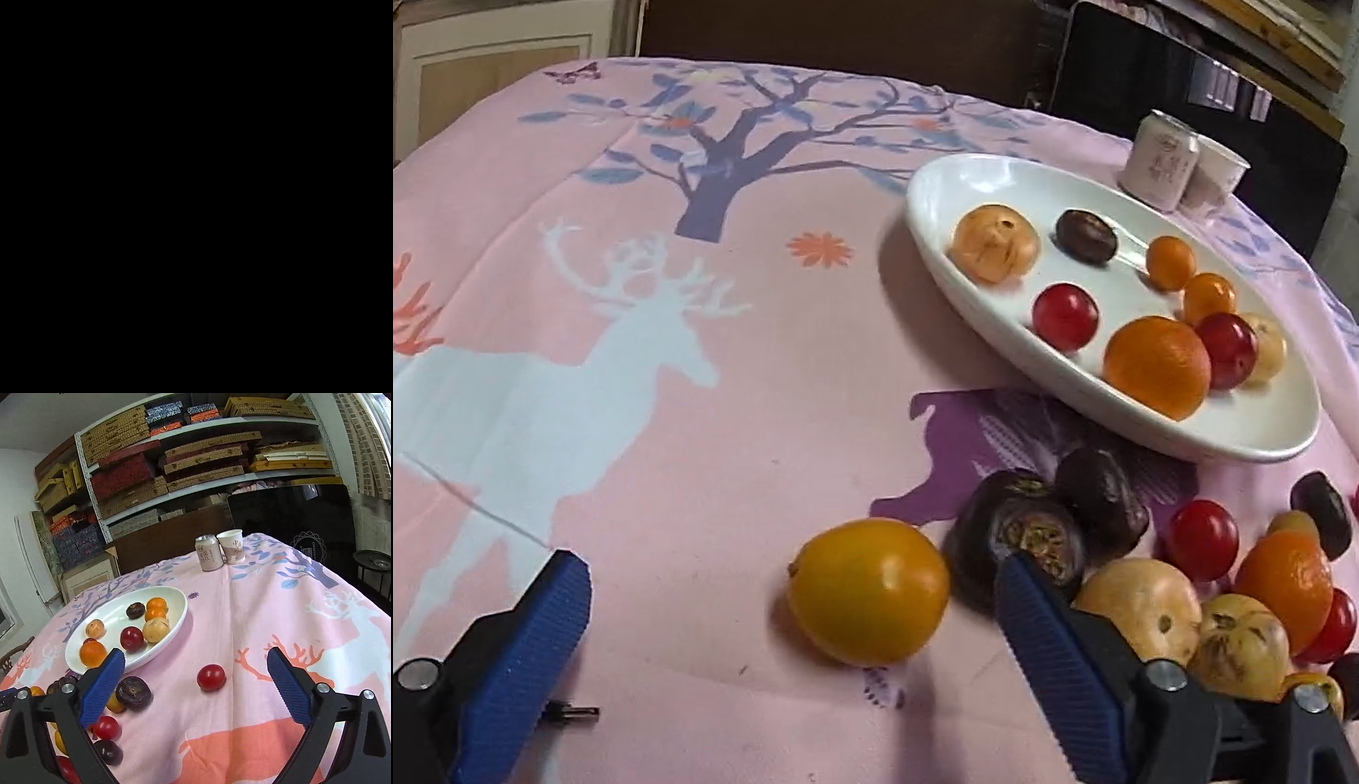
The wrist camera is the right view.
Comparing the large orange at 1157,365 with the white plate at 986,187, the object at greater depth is the white plate.
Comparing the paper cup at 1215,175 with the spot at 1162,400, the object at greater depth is the paper cup at 1215,175.
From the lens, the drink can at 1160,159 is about 47 centimeters away.
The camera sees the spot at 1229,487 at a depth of 23 centimeters.
